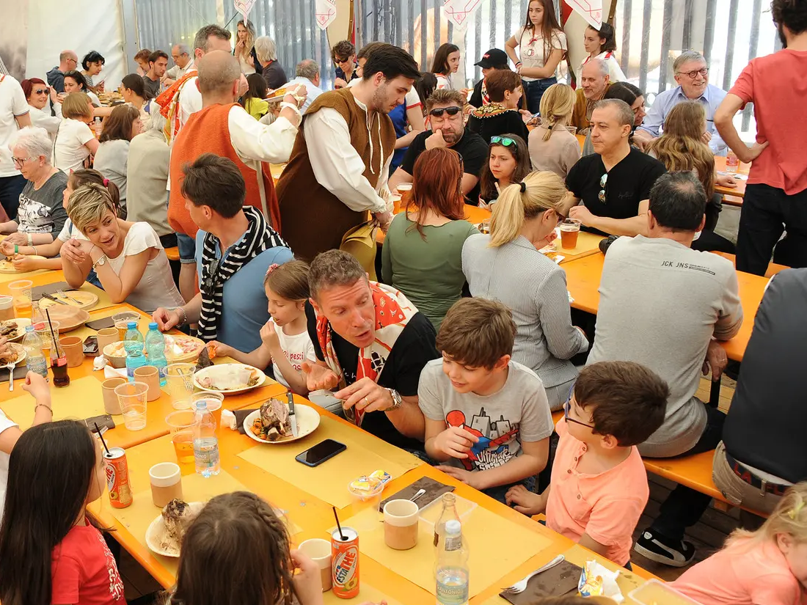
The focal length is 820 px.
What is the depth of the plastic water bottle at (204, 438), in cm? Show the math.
Endpoints: (201, 399), (208, 476)
Real size: about 25.8 cm
Size in pixels = sqrt((208 - 201)^2 + (476 - 399)^2) = 77 px
Depth = focal length * real size / size in pixels = 820 * 25.8 / 77 = 274.8 cm
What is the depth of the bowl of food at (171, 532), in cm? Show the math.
Endpoints: (183, 501), (157, 554)
Real size: about 17.1 cm
Size in pixels = sqrt((183 - 157)^2 + (554 - 501)^2) = 59 px
Depth = focal length * real size / size in pixels = 820 * 17.1 / 59 = 237.7 cm
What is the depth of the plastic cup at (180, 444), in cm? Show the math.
Endpoints: (180, 409), (184, 472)
Real size: about 21.3 cm
Size in pixels = sqrt((184 - 180)^2 + (472 - 409)^2) = 63 px
Depth = focal length * real size / size in pixels = 820 * 21.3 / 63 = 277.2 cm
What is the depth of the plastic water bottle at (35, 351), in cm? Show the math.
Endpoints: (30, 325), (38, 374)
Real size: about 21.4 cm
Size in pixels = sqrt((38 - 30)^2 + (374 - 325)^2) = 50 px
Depth = focal length * real size / size in pixels = 820 * 21.4 / 50 = 351.0 cm
